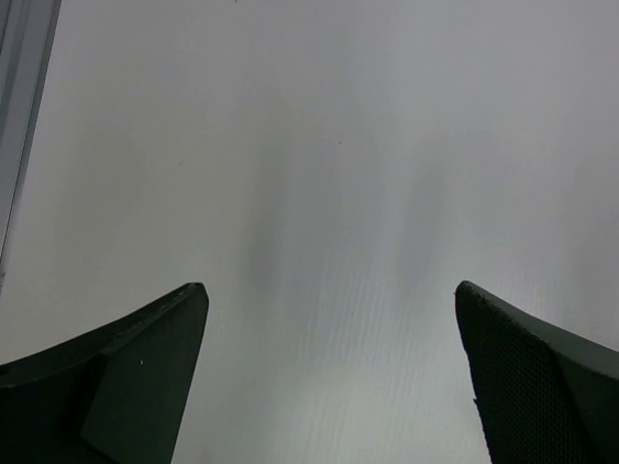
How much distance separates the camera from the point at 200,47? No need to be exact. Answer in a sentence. The distance from the camera to the point at 200,47 is 15 inches.
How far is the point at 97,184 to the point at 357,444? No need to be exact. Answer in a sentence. The point at 357,444 lies at a distance from the point at 97,184 of about 12 inches.
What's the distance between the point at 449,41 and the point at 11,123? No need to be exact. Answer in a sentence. Measured in 3D, the distance from the point at 449,41 to the point at 11,123 is 16 inches.
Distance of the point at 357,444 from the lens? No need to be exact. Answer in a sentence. The photo places the point at 357,444 at a depth of 14 inches.
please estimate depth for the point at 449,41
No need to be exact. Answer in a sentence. The point at 449,41 sits 14 inches from the camera.
